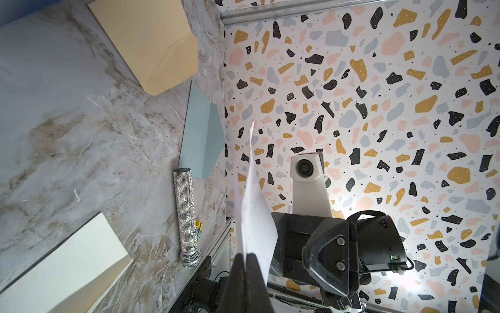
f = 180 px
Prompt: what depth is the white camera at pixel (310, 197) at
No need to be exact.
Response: about 0.22 metres

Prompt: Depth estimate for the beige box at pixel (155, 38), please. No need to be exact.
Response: about 0.31 metres

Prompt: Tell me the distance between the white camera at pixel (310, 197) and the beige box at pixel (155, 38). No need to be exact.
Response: about 0.36 metres

